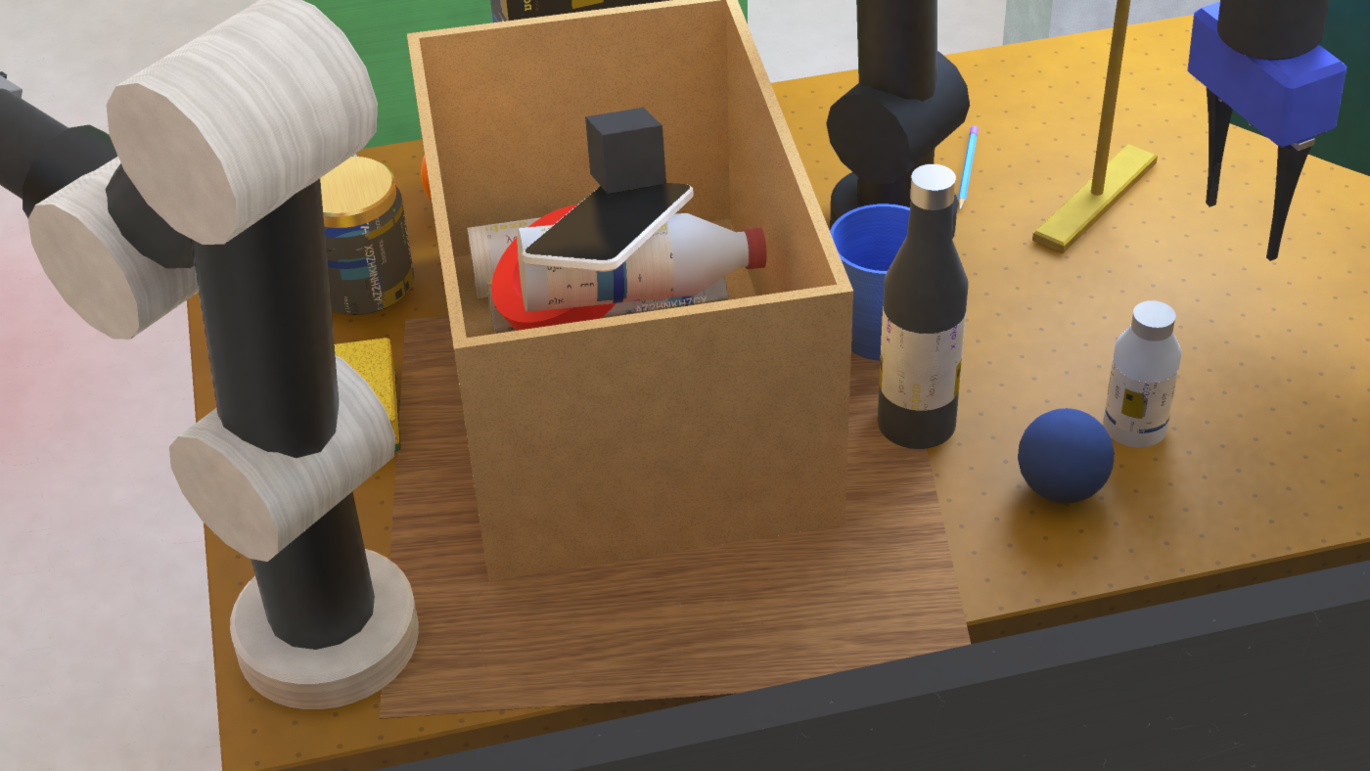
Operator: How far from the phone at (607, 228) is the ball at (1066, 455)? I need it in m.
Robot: 0.36
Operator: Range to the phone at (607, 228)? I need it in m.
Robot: 1.36
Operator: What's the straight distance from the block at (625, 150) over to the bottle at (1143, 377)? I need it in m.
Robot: 0.41
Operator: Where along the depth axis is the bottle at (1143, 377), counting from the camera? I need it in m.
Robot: 1.40
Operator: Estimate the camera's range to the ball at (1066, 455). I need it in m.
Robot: 1.36
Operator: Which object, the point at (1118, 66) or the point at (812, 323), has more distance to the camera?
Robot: point at (1118, 66)
